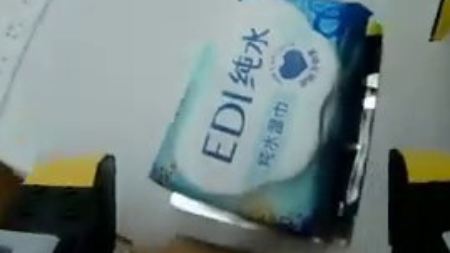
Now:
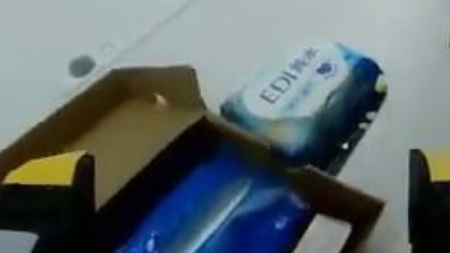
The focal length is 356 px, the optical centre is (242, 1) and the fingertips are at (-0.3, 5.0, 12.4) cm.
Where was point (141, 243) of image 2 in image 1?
out of view
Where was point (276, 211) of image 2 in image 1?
out of view
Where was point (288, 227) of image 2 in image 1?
out of view
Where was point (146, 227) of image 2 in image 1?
out of view
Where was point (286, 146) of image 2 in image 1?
[282, 222]
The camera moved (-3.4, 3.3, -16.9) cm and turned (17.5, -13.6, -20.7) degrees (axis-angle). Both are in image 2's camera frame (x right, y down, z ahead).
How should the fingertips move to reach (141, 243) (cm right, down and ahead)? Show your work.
Same point in image 1: out of view, so can't triangulate
Estimated depth ≈ 20.4 cm
Right of the camera ≈ -7.3 cm
Down from the camera ≈ 17.4 cm
From the fingertips = (right, down, depth) − fingertips = (-7.3, 17.4, 20.4) − (-0.3, 5.0, 12.4) = (-7.0, 12.4, 8.0) cm
Would closing now pinch that exact spot? no
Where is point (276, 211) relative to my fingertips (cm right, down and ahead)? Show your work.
Same point in image 1: out of view, so can't triangulate
Estimated depth ≈ 22.7 cm
Right of the camera ≈ 2.5 cm
Down from the camera ≈ 15.4 cm
From the fingertips = (right, down, depth) − fingertips = (2.5, 15.4, 22.7) − (-0.3, 5.0, 12.4) = (2.8, 10.4, 10.3) cm
Would closing now pinch that exact spot? no
